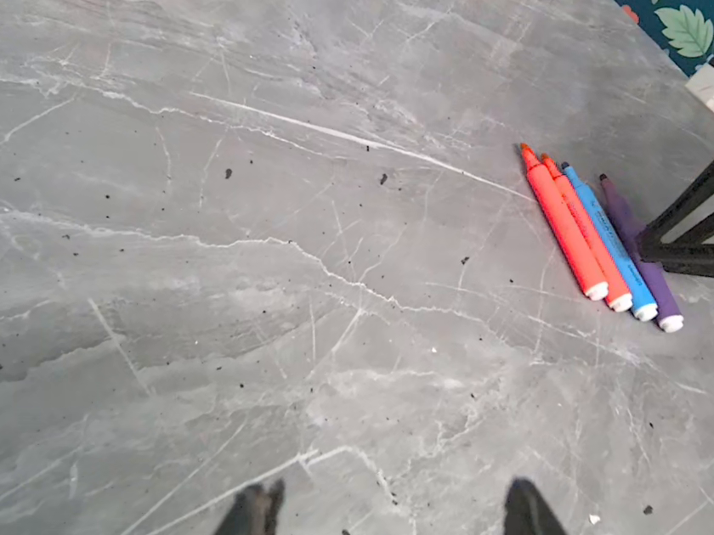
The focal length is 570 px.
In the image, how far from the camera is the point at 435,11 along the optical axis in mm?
491

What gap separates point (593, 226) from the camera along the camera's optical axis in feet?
1.26

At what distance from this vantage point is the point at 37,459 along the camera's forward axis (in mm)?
232

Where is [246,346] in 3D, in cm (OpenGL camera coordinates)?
(-5.1, -3.3, -27.9)

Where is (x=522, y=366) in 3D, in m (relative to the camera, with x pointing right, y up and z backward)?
(0.093, -0.050, -0.324)

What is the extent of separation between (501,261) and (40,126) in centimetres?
27.0

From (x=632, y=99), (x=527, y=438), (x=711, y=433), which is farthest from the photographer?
(x=632, y=99)

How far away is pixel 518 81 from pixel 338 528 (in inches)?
14.52

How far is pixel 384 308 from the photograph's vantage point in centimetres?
31.4

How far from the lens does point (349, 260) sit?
32.3 centimetres

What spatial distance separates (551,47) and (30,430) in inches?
19.76

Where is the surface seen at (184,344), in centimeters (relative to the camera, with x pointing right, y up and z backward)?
(-7.7, -3.0, -27.0)

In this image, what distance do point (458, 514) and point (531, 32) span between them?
42.8 centimetres

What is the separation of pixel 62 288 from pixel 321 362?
12.0cm

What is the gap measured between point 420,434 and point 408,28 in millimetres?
318

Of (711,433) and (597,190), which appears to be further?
(597,190)

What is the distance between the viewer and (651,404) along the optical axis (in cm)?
34.2

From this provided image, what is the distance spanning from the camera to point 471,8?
51.5 cm

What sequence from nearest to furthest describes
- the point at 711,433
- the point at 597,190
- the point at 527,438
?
the point at 527,438 → the point at 711,433 → the point at 597,190

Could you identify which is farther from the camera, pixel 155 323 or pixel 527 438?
pixel 527 438

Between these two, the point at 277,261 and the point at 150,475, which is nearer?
the point at 150,475

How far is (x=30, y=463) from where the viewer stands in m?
0.23

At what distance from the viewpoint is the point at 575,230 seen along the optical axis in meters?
0.38
